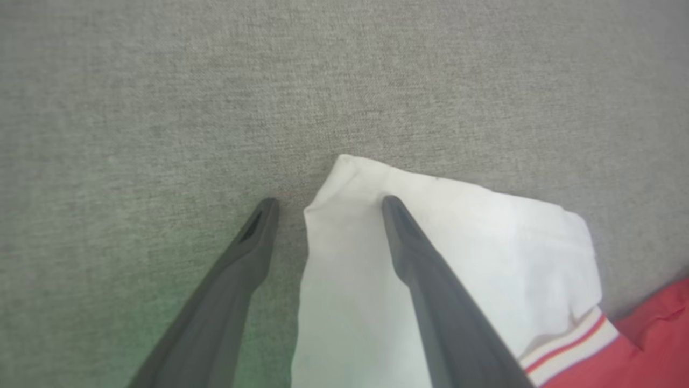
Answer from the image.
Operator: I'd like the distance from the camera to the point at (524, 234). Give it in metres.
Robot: 0.122
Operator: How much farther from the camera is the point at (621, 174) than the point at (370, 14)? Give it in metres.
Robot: 0.025
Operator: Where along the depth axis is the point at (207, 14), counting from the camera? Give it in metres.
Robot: 0.105
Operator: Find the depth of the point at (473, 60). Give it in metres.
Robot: 0.129
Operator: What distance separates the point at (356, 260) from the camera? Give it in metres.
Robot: 0.108
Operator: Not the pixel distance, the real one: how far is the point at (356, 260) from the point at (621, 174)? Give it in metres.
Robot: 0.163
